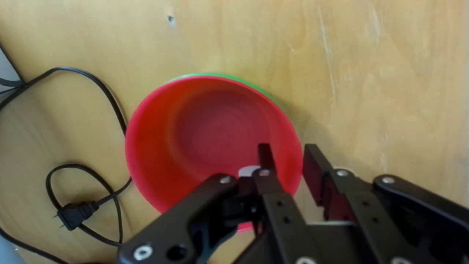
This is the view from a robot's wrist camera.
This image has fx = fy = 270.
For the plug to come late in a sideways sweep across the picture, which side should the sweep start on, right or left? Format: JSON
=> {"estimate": "right"}
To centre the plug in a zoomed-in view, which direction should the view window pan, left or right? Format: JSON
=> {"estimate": "left"}
